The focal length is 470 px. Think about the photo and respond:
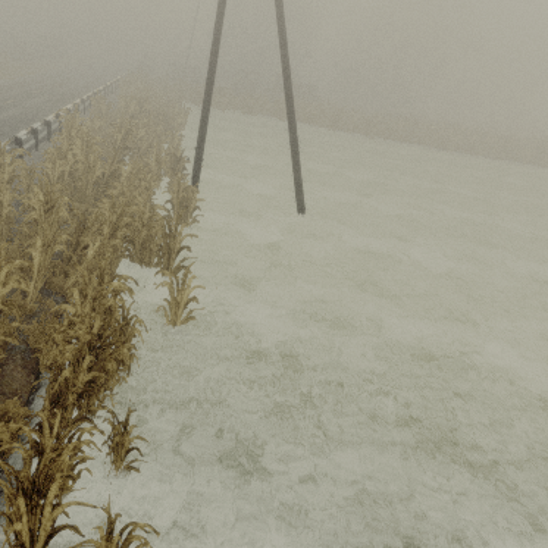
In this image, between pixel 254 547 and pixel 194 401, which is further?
pixel 194 401

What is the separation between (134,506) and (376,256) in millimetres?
11252

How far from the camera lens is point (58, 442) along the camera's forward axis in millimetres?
4368

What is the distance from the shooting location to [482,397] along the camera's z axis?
953 centimetres

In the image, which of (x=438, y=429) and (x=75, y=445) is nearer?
(x=75, y=445)

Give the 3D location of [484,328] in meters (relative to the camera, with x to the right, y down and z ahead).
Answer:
(4.87, 1.25, 12.16)

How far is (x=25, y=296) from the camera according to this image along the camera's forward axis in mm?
8067

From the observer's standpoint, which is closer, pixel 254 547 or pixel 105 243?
pixel 254 547

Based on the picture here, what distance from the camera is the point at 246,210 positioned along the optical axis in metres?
17.0

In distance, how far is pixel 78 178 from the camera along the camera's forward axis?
1204cm

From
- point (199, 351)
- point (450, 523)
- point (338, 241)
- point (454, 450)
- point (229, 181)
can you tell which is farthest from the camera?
point (229, 181)

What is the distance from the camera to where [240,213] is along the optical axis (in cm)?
1659

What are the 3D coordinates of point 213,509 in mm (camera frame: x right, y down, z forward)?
(-777, 2868, 5877)

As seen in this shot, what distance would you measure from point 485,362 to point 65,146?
12.2 m

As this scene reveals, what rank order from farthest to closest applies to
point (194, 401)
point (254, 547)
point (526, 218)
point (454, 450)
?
point (526, 218), point (454, 450), point (194, 401), point (254, 547)

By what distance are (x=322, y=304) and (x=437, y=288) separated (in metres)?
4.05

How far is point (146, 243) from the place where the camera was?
1032 centimetres

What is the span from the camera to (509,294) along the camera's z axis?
14.4 m
